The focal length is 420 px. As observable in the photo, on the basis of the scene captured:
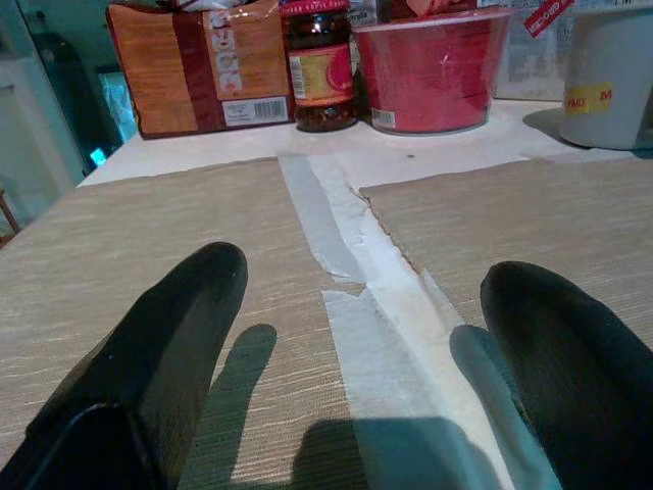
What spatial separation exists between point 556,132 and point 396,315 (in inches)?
9.65

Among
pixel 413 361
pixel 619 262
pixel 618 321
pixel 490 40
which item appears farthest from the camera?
pixel 490 40

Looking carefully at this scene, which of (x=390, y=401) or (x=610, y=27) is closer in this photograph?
(x=390, y=401)

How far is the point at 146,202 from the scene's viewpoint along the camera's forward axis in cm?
27.4

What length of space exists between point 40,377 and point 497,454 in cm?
14.4

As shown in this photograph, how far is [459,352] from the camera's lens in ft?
0.425

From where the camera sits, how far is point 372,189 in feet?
0.823

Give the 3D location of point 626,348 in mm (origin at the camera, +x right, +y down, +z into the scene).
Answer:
(47, 16, 65)

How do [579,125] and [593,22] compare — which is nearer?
[593,22]

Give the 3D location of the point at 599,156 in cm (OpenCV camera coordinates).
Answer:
(16.7, -5.5, 25.5)

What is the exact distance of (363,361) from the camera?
0.131 m

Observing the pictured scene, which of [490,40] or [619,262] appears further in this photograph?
[490,40]

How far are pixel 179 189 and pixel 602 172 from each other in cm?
26.7

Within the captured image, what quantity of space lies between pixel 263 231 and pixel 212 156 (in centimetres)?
16.9

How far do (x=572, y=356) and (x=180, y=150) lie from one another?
381 mm

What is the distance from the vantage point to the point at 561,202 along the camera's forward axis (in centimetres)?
20.8

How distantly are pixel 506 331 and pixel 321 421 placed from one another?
55 mm

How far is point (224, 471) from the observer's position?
0.339ft

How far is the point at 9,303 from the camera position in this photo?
0.180 metres

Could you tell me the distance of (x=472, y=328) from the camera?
0.138m

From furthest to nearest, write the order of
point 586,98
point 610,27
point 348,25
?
point 348,25 → point 586,98 → point 610,27

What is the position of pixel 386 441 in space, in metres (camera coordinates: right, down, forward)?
(0.014, 0.051, 0.106)

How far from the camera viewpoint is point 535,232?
0.608 ft
